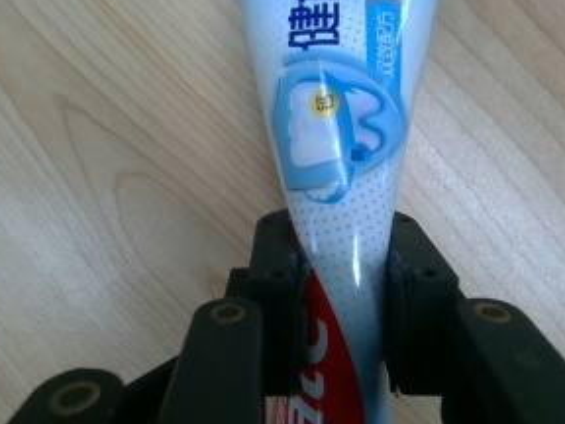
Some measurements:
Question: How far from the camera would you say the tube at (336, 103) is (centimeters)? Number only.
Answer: 7.9

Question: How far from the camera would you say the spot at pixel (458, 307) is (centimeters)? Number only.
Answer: 7.1

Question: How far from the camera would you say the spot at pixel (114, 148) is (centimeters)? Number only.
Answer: 13.4

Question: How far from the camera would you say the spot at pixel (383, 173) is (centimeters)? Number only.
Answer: 8.0

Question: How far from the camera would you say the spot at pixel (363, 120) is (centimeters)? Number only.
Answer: 7.9

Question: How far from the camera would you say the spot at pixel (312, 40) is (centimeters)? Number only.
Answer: 7.9

